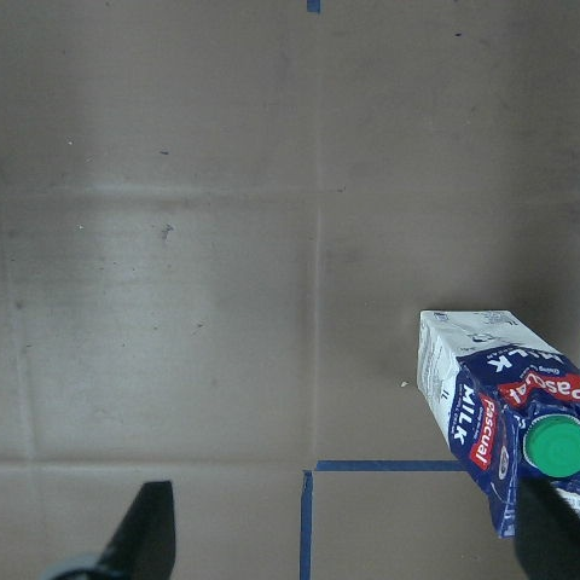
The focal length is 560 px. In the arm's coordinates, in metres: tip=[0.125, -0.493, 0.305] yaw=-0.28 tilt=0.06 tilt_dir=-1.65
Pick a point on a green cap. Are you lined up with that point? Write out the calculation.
Green cap: pixel (558, 447)
Where the gripper would land: (312, 304)
Offset right in the picture: about 0.118 m
Offset up in the picture: about -0.043 m
Picture right, in the arm's axes = (cos(yaw), sin(yaw)) = (cos(-0.28), sin(-0.28)) = (0.961, -0.276)
Picture up, in the arm's axes = (-sin(yaw), cos(yaw)) = (0.276, 0.961)
Move = offset right * picture right + offset up * picture up = 0.118 * (0.961, -0.276) + (-0.043) * (0.276, 0.961) = (0.102, -0.074) m
Goal = tip + move = (0.125, -0.493) + (0.102, -0.074) = (0.227, -0.567) m
Length of the move = sqrt(0.102^2 + (-0.074)^2) = 0.126 m
Lined up (within 0.02 m)? 0.126 >= 0.02, so no
